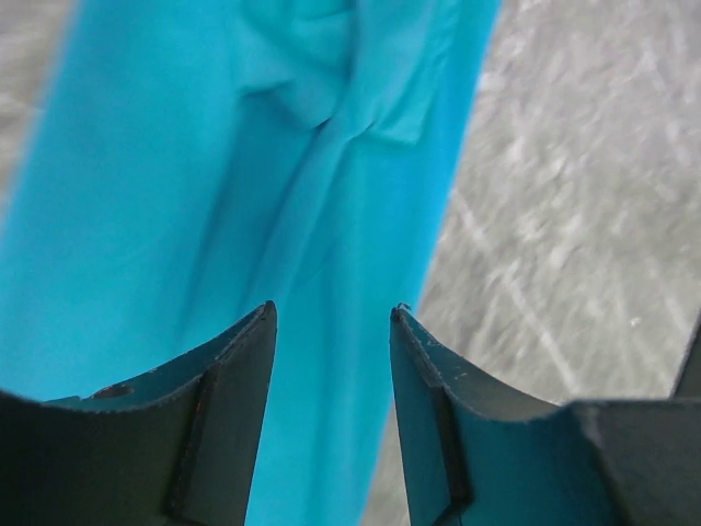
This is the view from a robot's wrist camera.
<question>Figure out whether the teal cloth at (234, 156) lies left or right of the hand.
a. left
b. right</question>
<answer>a.</answer>
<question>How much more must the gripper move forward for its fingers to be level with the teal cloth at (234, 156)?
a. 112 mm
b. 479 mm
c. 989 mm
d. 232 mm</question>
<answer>a.</answer>
